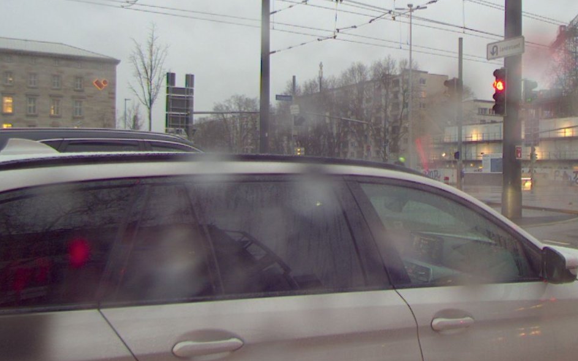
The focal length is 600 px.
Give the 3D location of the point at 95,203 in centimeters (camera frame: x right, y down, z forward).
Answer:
(-65, 7, 210)

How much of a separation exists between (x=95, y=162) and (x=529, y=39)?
13744 mm

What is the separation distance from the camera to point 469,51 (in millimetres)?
14860

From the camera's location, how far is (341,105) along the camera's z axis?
77.4 ft

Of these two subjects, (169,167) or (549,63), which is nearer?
(169,167)

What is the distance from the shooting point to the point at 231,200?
2.18 meters

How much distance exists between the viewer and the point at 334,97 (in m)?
23.4

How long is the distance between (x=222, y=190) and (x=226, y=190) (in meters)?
0.02

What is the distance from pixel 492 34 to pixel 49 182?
14.2m

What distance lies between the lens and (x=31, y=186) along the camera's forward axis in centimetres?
191

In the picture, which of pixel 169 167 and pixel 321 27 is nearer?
pixel 169 167

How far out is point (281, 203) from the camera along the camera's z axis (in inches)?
94.2

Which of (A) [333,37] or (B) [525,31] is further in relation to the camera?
(A) [333,37]

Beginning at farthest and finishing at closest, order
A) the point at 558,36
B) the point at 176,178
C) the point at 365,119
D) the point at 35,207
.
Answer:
1. the point at 365,119
2. the point at 558,36
3. the point at 176,178
4. the point at 35,207

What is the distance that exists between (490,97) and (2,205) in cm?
1425

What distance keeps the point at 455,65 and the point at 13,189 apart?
1511 cm

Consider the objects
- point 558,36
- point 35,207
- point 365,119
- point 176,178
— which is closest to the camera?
point 35,207

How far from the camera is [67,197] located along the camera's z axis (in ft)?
6.57

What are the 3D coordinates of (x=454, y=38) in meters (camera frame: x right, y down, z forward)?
(4.17, -3.44, 14.84)

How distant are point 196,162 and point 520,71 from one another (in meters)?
13.5

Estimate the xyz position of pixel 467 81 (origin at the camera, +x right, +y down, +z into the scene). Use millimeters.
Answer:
(4448, -2368, 14644)

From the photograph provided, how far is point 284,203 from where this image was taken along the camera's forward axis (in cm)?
231

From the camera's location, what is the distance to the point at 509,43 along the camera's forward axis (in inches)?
557
